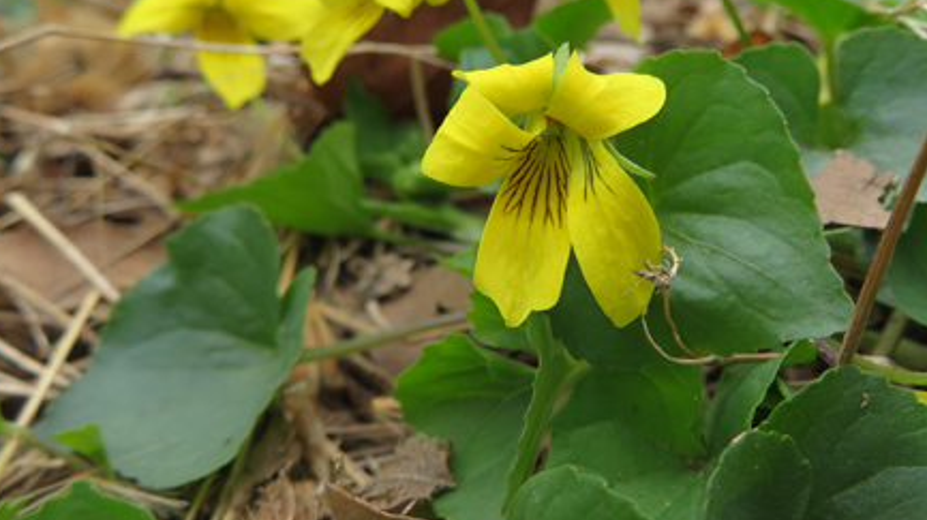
Query: From where this photo was taken, how far away is the green leaf with serrated edge located at (733, 212)?
Options: 13.8 cm | 7.7 cm
Result: 7.7 cm
Query: Depth of the surface at (234, 345) from the viewer?
Options: 10.6 cm | 5.6 cm
Result: 10.6 cm
Query: What distance separates the surface at (604, 399) from the camera?
Options: 15.2 cm | 8.1 cm
Result: 8.1 cm
Query: Distance between the green leaf with serrated edge located at (733, 212) and the surface at (255, 292) please
Options: 3.1 cm | 10.6 cm | 5.7 cm
Result: 5.7 cm
Query: At what distance from the camera does the surface at (255, 292) appear?
Options: 39.1 cm | 10.4 cm | 20.2 cm
Result: 10.4 cm
Query: The surface at (480, 439) is how far from the camera?
Options: 2.9 cm | 5.1 cm | 8.8 cm
Result: 8.8 cm
